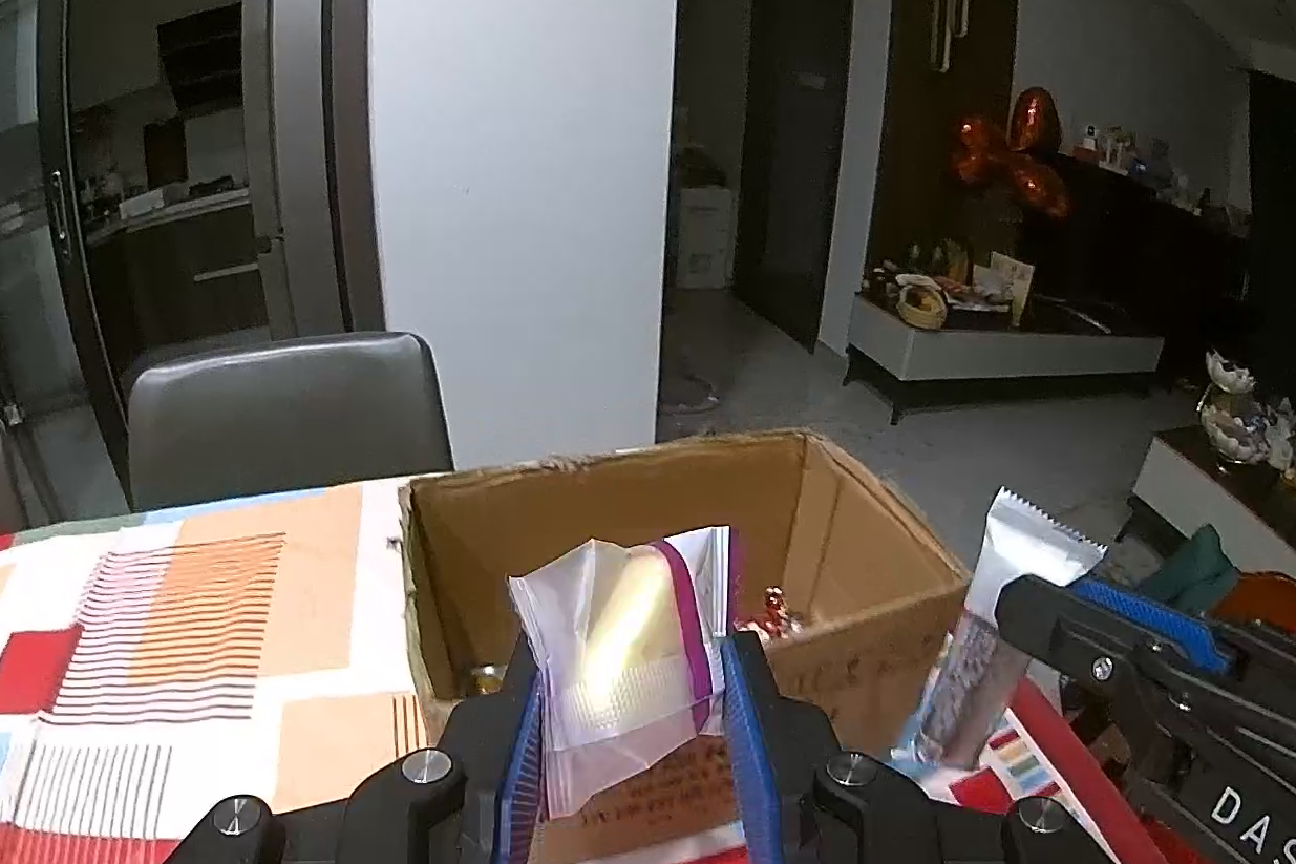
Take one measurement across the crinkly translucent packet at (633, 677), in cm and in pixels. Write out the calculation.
Physical span ≈ 4.1 cm
Edge pixels: (614, 543), (646, 770)
Span in pixels = √((646 − 614)² + (770 − 543)²) = 229 px
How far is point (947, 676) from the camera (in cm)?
17.4
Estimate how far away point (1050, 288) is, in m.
2.459
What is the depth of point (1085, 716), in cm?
50.1
